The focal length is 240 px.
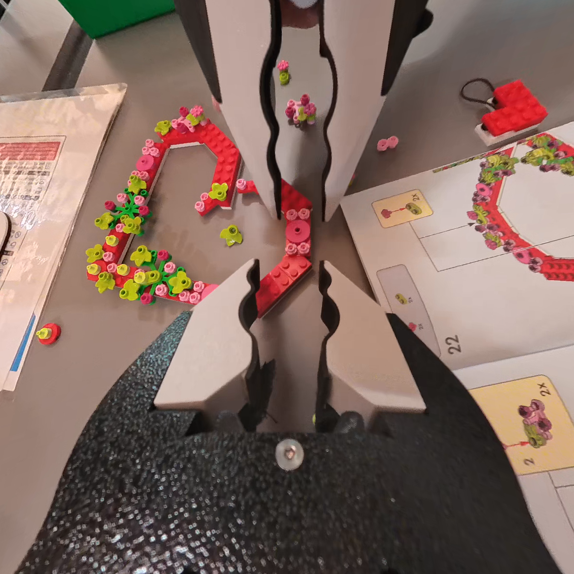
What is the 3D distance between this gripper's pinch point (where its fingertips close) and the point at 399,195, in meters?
0.09

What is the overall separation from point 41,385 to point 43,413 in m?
0.02

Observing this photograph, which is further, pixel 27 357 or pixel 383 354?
pixel 27 357

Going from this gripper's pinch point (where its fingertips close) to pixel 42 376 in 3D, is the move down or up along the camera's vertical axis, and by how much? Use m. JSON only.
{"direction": "down", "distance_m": 0.081}

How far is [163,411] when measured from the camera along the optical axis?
61mm

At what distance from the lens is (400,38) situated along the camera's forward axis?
90 mm

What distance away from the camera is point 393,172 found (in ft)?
0.55

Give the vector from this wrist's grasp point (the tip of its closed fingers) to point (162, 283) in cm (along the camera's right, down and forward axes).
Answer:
(-8.6, 1.3, 1.4)

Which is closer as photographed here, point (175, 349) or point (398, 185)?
point (175, 349)

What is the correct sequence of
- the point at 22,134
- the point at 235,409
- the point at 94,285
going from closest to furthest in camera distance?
the point at 235,409 → the point at 94,285 → the point at 22,134

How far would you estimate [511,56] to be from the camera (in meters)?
0.18

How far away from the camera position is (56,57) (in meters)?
0.29

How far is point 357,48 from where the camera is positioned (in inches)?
3.68

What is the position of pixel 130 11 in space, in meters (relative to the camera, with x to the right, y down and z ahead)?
(-0.170, -0.299, 0.262)

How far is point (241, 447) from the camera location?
0.05 m

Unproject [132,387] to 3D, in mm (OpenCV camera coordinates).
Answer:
(-42, 28, 66)

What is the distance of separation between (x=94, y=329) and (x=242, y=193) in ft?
0.49

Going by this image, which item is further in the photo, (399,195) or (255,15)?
(399,195)

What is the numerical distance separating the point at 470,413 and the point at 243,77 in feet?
0.48

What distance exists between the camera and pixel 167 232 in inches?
7.49

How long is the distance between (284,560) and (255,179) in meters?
0.14

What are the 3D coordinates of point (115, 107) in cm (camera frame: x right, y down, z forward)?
(-16.9, -17.7, 23.7)

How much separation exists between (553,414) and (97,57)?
0.49 meters

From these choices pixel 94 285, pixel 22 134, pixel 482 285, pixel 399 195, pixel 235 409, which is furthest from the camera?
pixel 22 134

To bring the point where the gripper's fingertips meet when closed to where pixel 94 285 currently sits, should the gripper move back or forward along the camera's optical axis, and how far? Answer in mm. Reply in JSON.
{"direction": "forward", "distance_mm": 37}

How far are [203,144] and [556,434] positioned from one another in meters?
0.29

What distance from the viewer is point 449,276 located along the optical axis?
0.14 metres
